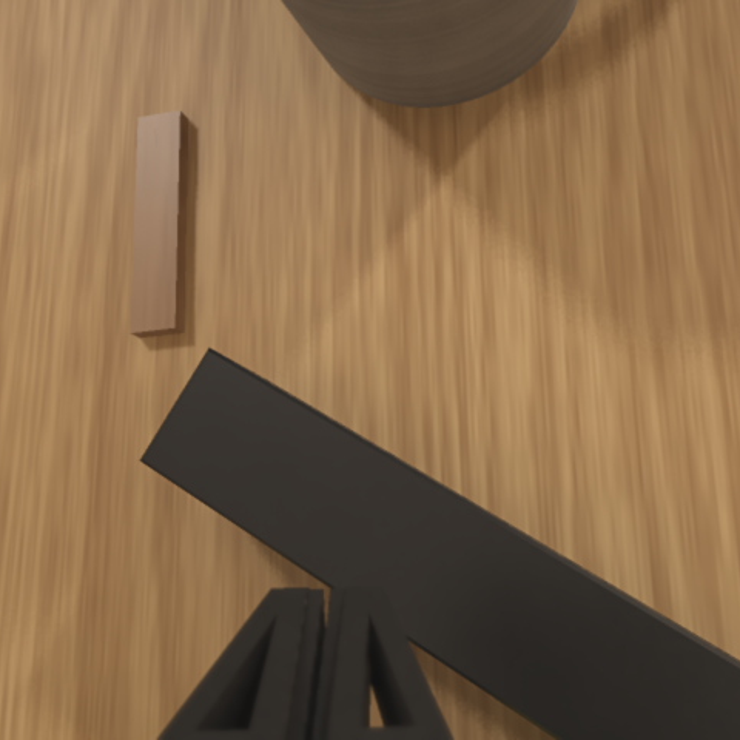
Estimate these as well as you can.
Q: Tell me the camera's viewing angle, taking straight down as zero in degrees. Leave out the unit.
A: 21
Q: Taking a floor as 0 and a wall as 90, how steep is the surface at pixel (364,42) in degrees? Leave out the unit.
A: 86
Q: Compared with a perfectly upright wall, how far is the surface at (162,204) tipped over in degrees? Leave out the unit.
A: 90
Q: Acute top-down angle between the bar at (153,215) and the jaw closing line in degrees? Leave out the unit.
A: 88
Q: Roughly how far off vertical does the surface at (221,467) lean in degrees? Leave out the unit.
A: 90
